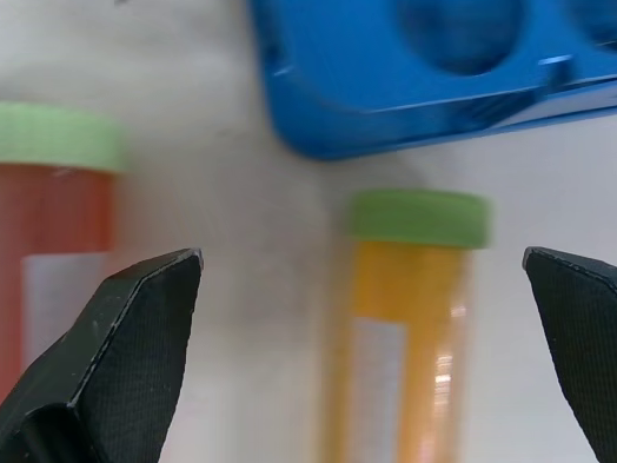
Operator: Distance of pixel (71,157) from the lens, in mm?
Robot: 105 mm.
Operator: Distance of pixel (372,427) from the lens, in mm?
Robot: 115 mm.
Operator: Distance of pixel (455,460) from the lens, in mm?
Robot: 128 mm.
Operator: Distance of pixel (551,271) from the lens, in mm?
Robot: 89 mm.
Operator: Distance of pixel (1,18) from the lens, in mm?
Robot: 123 mm.
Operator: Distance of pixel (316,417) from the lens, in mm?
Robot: 131 mm.
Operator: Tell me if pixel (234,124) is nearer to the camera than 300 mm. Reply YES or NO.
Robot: YES.
